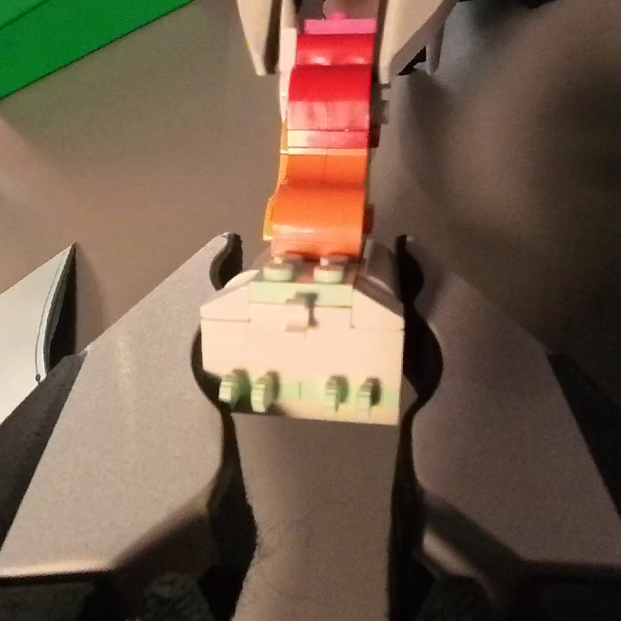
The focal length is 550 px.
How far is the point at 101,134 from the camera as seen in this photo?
37.8 centimetres

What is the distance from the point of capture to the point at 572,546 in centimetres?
6.5

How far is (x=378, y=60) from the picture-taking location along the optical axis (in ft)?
0.36

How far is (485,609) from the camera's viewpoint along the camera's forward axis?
59 millimetres

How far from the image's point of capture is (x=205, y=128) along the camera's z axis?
312 millimetres

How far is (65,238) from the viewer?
32.8cm

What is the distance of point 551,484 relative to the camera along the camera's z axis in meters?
0.07

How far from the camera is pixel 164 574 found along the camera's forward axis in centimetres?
6.7
